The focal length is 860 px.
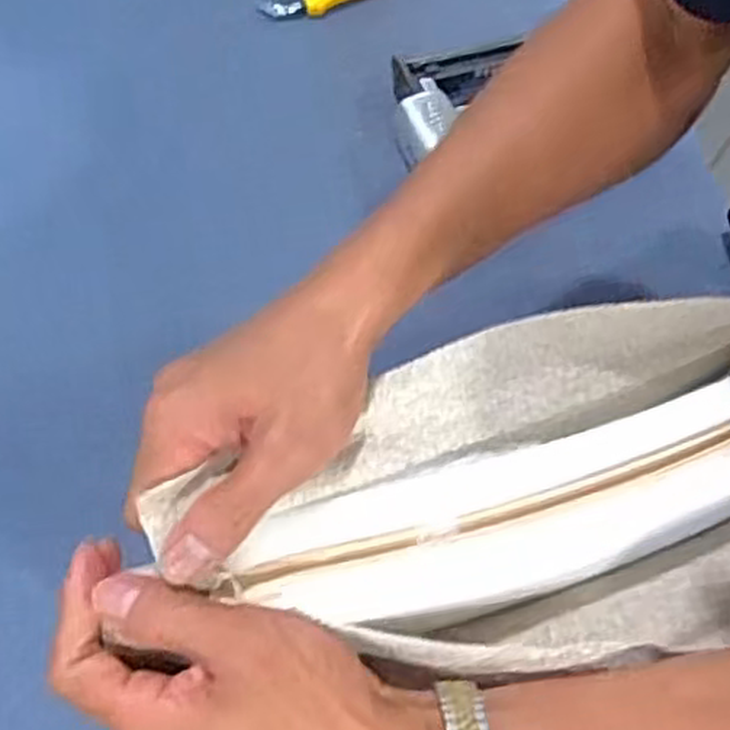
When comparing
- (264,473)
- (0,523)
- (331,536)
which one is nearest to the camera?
(264,473)

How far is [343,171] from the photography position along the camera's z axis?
0.634 meters

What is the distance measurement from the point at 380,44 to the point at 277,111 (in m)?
0.100

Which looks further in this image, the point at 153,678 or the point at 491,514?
the point at 491,514

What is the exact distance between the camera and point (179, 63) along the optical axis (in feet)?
2.121

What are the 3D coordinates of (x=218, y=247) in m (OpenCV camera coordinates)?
(-0.110, -0.089, 0.631)

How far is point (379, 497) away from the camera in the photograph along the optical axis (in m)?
0.352

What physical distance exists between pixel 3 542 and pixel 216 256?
238 mm

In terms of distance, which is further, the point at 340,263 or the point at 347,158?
the point at 347,158

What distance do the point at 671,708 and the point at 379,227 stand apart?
210 mm

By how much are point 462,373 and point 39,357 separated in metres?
0.342

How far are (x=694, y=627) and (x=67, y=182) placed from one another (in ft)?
1.608

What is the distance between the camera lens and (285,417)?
0.314 meters

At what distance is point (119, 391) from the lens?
0.588 meters

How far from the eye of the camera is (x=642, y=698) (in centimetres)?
33.6

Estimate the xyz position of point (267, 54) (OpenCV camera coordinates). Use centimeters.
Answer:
(-7.7, -24.4, 65.1)

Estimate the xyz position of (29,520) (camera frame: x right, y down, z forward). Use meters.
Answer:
(-0.211, 0.095, 0.548)

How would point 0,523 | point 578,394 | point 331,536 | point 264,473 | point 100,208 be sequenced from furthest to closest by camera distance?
point 100,208 → point 0,523 → point 578,394 → point 331,536 → point 264,473

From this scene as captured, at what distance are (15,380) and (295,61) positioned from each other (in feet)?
1.032

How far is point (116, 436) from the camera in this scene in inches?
22.66

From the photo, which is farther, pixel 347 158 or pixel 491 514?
pixel 347 158

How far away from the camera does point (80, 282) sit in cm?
60.6

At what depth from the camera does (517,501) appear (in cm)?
36.2
